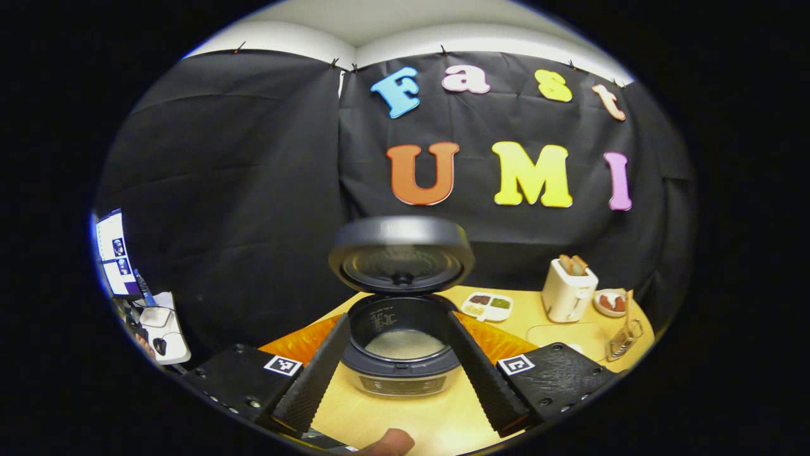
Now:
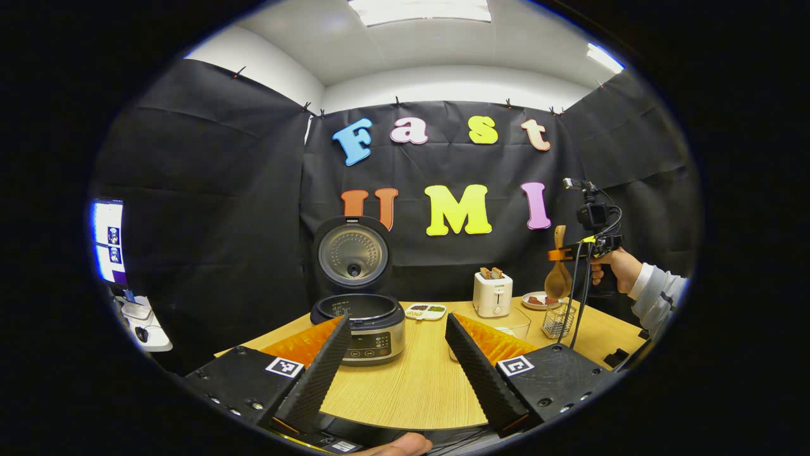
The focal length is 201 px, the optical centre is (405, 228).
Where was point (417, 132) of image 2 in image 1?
[476, 81]
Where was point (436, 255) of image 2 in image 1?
[506, 229]
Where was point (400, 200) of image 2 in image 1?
[462, 157]
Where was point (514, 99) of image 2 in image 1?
[576, 61]
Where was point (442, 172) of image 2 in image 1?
[512, 127]
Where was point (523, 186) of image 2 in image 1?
[605, 155]
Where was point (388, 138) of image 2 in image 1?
[440, 86]
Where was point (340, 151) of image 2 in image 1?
[382, 103]
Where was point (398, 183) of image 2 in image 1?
[458, 136]
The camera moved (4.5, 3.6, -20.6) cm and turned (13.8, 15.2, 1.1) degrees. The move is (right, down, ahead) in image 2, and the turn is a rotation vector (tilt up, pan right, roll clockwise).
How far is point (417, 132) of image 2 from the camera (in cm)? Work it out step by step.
Same point in image 1: (476, 81)
Lens distortion: too large to triangulate
Depth by eye ≈ 111.9 cm
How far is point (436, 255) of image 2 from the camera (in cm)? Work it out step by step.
Same point in image 1: (506, 229)
Lens distortion: too large to triangulate
Depth by eye ≈ 100.6 cm
